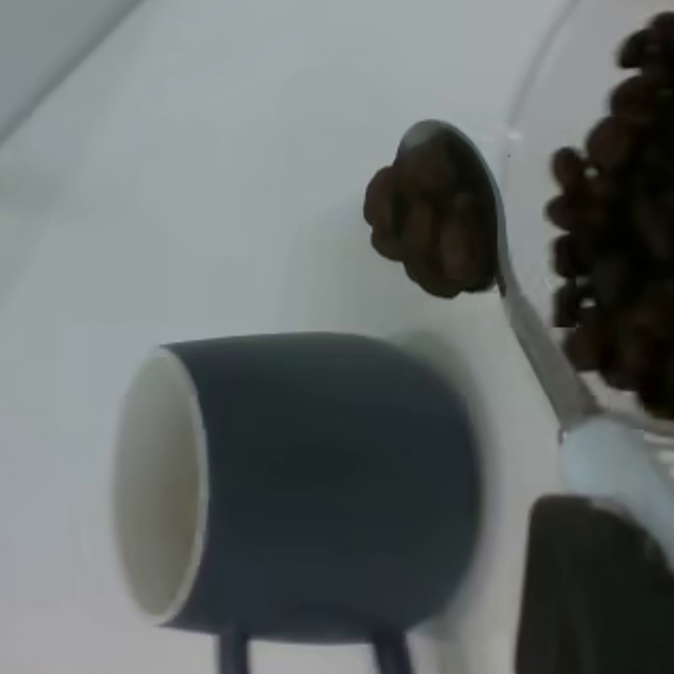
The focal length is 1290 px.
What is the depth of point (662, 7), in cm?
22.1
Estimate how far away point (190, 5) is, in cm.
60.6
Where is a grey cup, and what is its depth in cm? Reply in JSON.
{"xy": [298, 470], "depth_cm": 34.6}
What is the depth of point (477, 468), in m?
0.37
